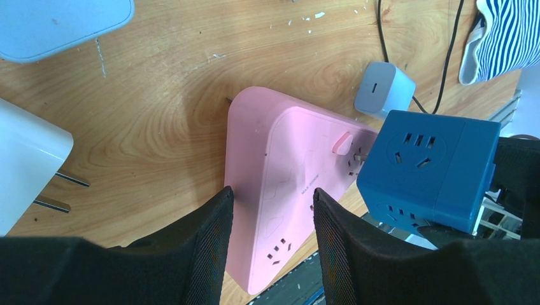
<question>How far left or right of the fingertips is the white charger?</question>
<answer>left 81 mm</answer>
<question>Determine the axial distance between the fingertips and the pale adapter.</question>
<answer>roughly 97 mm</answer>
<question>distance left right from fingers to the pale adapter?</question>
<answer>right 85 mm</answer>
